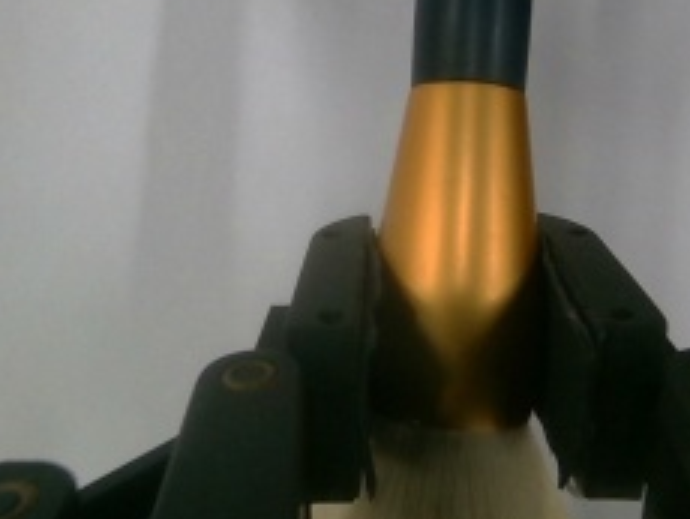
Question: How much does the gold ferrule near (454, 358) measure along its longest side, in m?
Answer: Looks like 0.039m.

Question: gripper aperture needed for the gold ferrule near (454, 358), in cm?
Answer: Approximately 1.8cm.

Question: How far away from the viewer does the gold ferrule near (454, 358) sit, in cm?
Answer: Close to 7.3cm.

